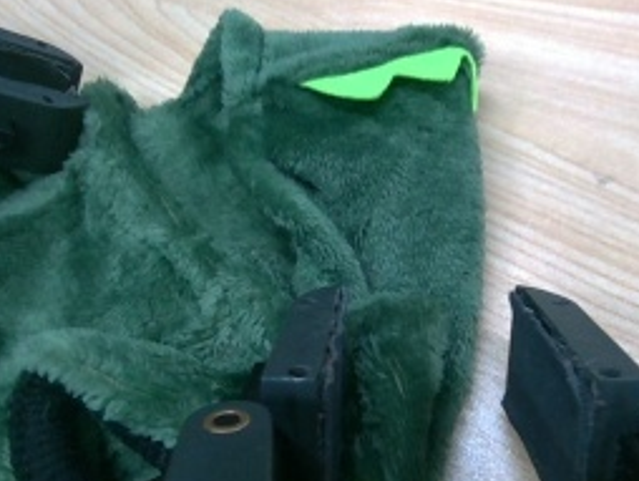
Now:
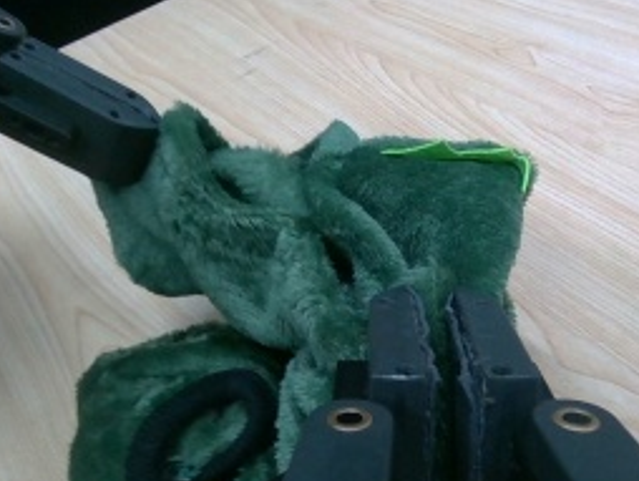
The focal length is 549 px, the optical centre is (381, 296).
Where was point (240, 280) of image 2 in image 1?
moved
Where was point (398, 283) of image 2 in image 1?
moved
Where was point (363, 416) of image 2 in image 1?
on the gripper
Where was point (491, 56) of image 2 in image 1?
out of view
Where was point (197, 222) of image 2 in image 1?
moved
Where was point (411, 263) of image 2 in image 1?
moved
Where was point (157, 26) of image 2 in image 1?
out of view
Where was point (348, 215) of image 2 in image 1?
moved
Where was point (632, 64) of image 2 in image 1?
out of view
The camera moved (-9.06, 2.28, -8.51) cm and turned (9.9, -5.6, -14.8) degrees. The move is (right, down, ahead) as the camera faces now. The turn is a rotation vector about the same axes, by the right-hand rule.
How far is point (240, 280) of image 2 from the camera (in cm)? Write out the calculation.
In image 1: it moved, so can't triangulate
Estimated depth ≈ 14.7 cm
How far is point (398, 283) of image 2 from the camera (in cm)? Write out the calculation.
In image 1: it moved, so can't triangulate
Estimated depth ≈ 10.9 cm
